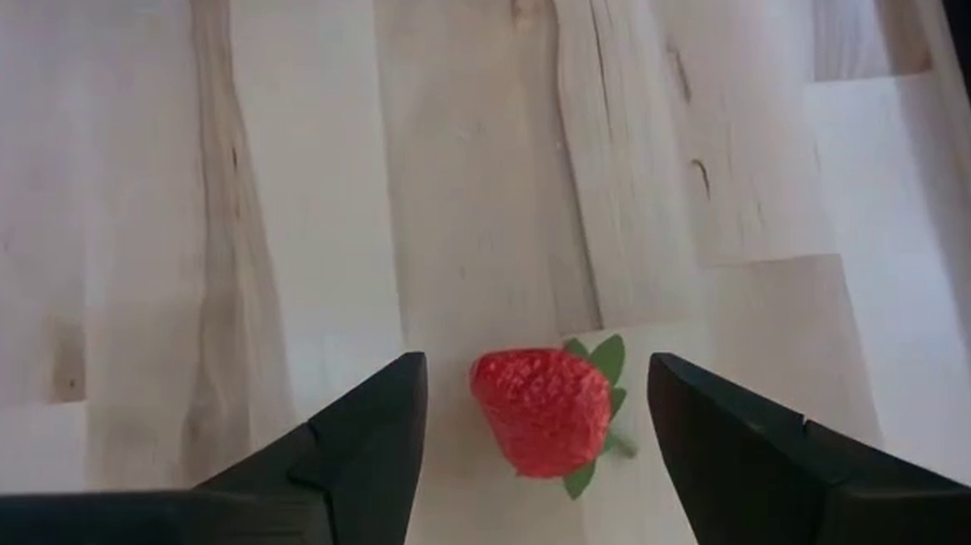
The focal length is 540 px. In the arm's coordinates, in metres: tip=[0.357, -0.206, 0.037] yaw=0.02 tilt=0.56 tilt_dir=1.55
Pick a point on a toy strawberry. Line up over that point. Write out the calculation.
Toy strawberry: pixel (543, 412)
Where the gripper would land: (545, 378)
Offset right in the image ≈ 0.000 m
Offset up in the image ≈ -0.007 m
Image right, in the arm's axes = (cos(yaw), sin(yaw)) = (cos(0.02), sin(0.02)) = (1.000, 0.020)
Image up, in the arm's axes = (-sin(yaw), cos(yaw)) = (-0.020, 1.000)
Move = offset right · image right + offset up · image up = 0.000 · (1.000, 0.020) + (-0.007) · (-0.020, 1.000) = (0.000, -0.007) m
New position = tip + move = (0.357, -0.206) + (0.000, -0.007) = (0.357, -0.213) m
Distance to move = √(0.000² + (-0.007)²) = 0.007 m
Lined up before the move (within 0.02 m)? 0.007 < 0.02, so yes
